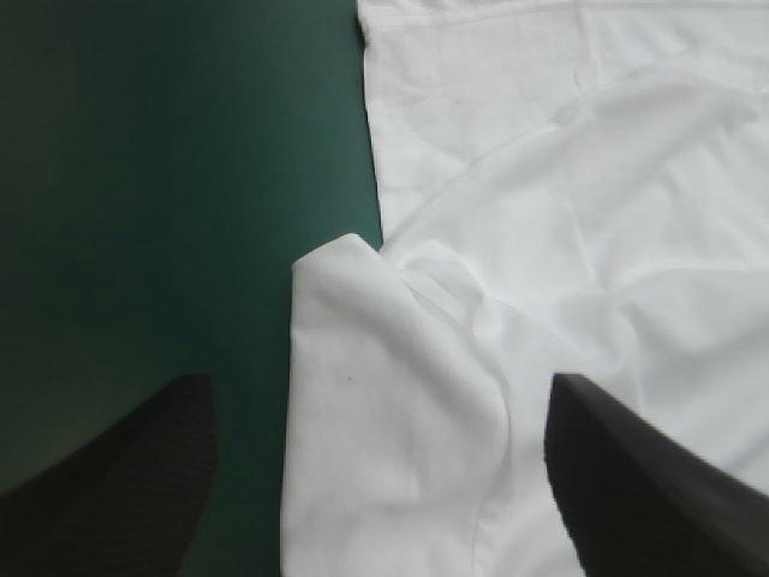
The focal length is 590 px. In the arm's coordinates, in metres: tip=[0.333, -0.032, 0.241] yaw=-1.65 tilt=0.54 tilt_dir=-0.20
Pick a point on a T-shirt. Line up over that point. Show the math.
T-shirt: pixel (397, 397)
Going straight down, the gripper lands at: (358, 385)
Error right in the image ≈ 0.018 m
Error up in the image ≈ -0.006 m
Image right, in the arm's axes = (cos(yaw), sin(yaw)) = (cos(-1.65), sin(-1.65)) = (-0.079, -0.997)
Image up, in the arm's axes = (-sin(yaw), cos(yaw)) = (0.997, -0.079)
Move = error right · image right + error up · image up = 0.018 · (-0.079, -0.997) + (-0.006) · (0.997, -0.079) = (-0.007, -0.017) m
Goal = tip + move = (0.333, -0.032) + (-0.007, -0.017) = (0.326, -0.049) m
Length of the move = √((-0.007)² + (-0.017)²) = 0.018 m
Lined up already (within 0.02 m)? 0.018 < 0.02, so yes
